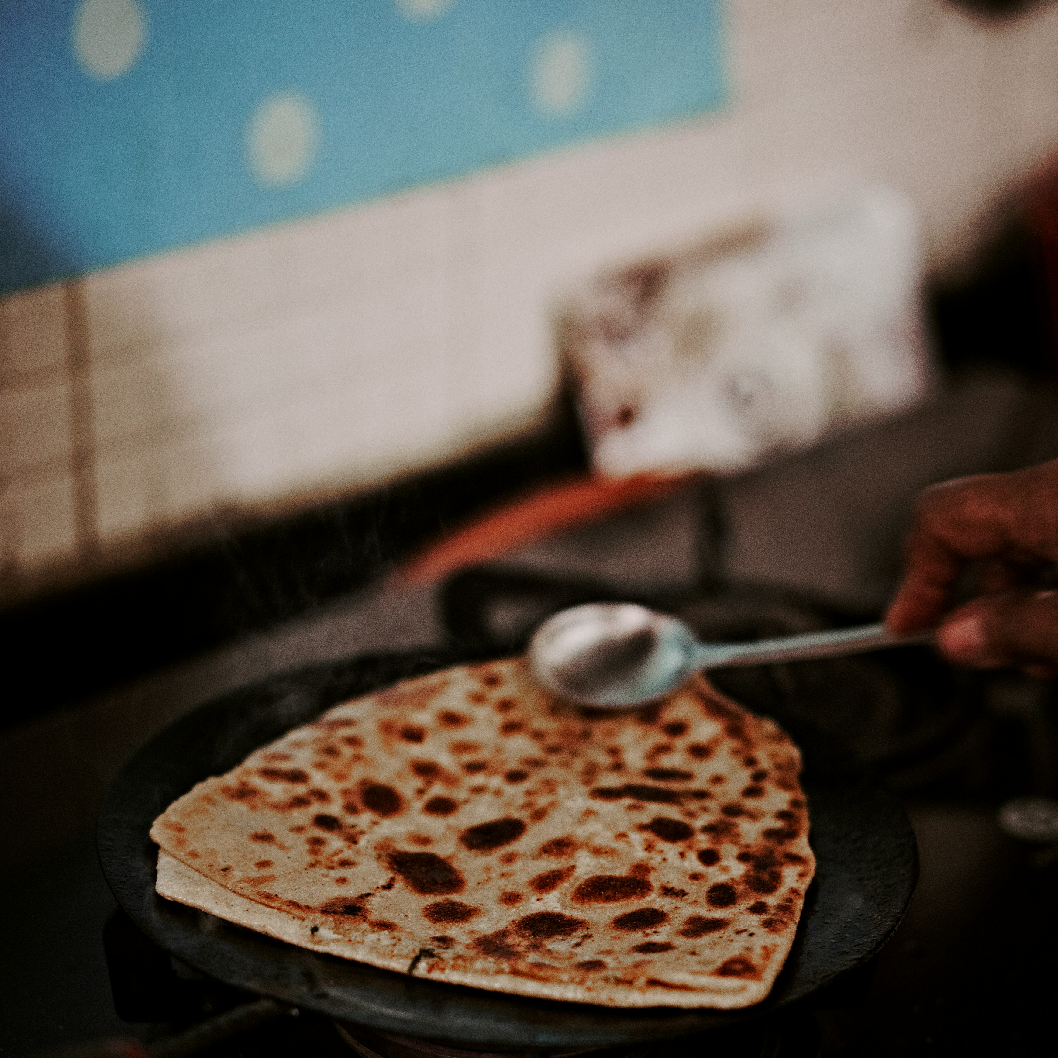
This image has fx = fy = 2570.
* **sensor-to-spot at pixel column 759, row 924 distance:** 31.3 inches
* **sensor-to-round griddle pan distance:** 29.8 inches
* **sensor-to-flatbread distance:** 33.9 inches
